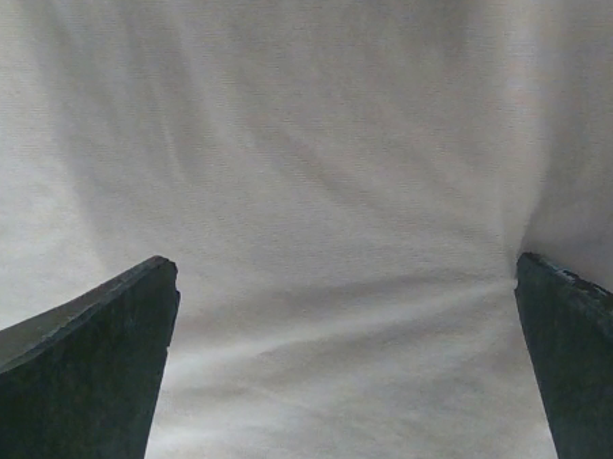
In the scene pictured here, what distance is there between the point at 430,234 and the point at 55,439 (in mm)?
99

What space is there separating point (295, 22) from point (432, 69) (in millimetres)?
35

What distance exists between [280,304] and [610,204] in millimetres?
96

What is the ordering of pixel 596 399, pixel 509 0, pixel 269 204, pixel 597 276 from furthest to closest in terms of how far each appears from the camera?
pixel 269 204, pixel 597 276, pixel 509 0, pixel 596 399

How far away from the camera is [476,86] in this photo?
0.133 metres

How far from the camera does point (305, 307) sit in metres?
0.177

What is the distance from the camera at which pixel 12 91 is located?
175mm

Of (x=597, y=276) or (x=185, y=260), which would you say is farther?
(x=185, y=260)

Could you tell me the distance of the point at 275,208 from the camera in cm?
16.5

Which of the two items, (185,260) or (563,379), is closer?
(563,379)

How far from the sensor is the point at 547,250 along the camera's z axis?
0.146 meters

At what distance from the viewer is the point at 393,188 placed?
0.496 ft

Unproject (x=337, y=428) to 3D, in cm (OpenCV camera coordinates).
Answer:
(1.1, 6.5, 19.4)

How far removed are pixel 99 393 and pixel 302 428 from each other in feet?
0.344

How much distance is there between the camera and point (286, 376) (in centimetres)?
19.1

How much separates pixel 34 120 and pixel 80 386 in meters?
0.105

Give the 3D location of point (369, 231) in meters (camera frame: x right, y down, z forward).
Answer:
(0.017, 0.000, 0.159)

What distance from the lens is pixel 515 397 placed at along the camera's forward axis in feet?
0.551

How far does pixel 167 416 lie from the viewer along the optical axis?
0.710 ft

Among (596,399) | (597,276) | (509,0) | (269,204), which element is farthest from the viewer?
(269,204)

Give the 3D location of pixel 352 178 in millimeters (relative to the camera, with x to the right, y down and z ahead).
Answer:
(12, -14, 154)

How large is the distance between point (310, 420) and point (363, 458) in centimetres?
2.2

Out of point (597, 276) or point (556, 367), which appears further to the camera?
point (597, 276)
